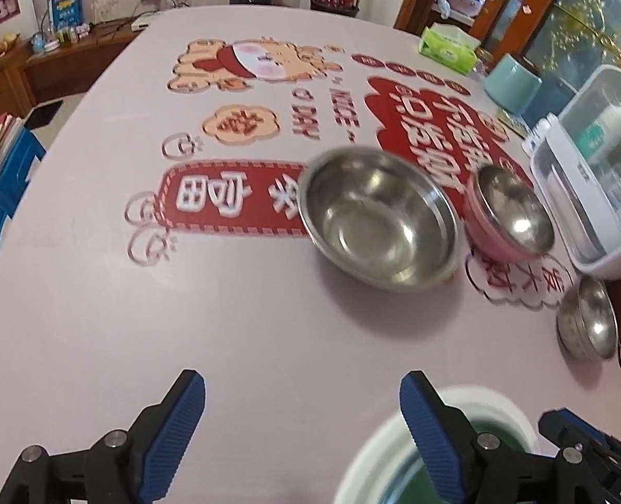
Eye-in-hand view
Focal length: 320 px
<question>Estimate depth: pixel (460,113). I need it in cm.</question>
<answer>50.3cm</answer>
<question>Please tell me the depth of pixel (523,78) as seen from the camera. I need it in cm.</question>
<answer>50.8cm</answer>
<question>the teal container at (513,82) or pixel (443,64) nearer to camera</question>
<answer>the teal container at (513,82)</answer>
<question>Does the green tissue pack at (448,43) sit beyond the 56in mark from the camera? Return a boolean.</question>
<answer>false</answer>
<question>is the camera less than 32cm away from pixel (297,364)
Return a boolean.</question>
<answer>true</answer>
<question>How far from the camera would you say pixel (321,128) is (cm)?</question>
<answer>38.3cm</answer>
